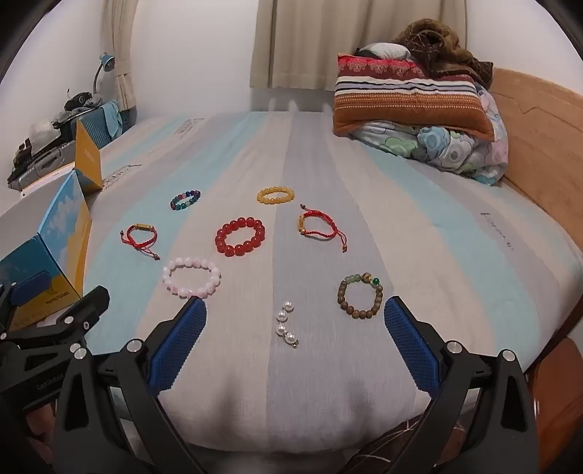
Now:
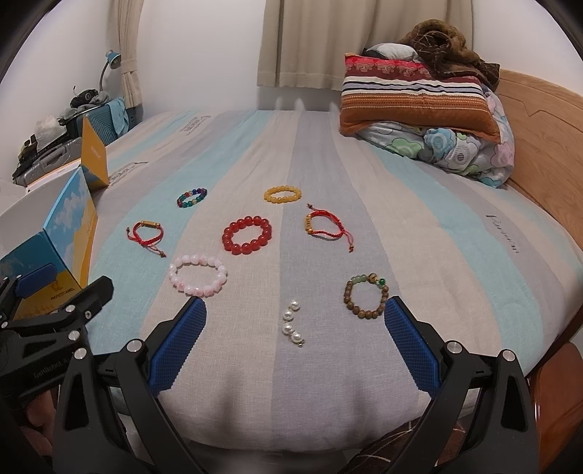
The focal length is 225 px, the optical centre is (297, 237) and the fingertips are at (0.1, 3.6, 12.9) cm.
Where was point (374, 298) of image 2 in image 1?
[368, 298]
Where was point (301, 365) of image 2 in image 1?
[296, 365]
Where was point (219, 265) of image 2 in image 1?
[213, 267]
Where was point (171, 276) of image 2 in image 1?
[164, 278]
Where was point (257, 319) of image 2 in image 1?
[252, 320]
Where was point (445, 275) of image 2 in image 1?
[439, 274]
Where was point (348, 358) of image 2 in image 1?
[343, 358]
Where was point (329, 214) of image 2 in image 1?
[322, 214]
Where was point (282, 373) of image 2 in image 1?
[277, 374]
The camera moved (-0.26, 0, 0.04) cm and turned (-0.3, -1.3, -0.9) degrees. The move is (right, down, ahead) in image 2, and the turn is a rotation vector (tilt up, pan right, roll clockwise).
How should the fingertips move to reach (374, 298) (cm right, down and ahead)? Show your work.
Match in image 1: (368, 298)
Lens distortion: small
Without the rotation = (368, 298) rotated by (0.3, 1.3, 0.9) degrees = (373, 298)
Parallax in x = 373 - 374 = -1 px, too small to triangulate
Depth ≈ 24.4 cm
Right of the camera ≈ 8.9 cm
Down from the camera ≈ 7.1 cm
Offset = (right, down, depth) - fingertips = (8.9, 7.1, 24.4) - (0.1, 3.6, 12.9) = (8.8, 3.5, 11.5) cm
Would closing now pinch that exact spot? no
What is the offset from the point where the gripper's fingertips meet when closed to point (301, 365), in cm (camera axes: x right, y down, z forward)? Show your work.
Match in image 1: (296, 365)
Lens distortion: too large to triangulate
Depth ≈ 18.3 cm
Right of the camera ≈ 0.3 cm
Down from the camera ≈ 11.8 cm
Offset = (right, down, depth) - fingertips = (0.3, 11.8, 18.3) - (0.1, 3.6, 12.9) = (0.2, 8.2, 5.4) cm
Would closing now pinch that exact spot? no
